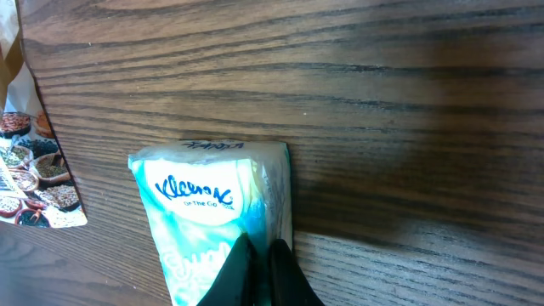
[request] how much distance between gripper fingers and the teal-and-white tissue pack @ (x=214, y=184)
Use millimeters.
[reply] 31
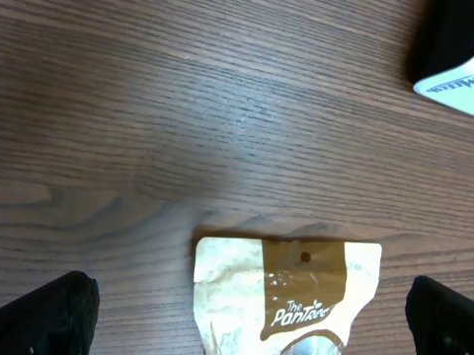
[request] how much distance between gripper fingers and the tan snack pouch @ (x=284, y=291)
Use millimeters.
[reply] 120
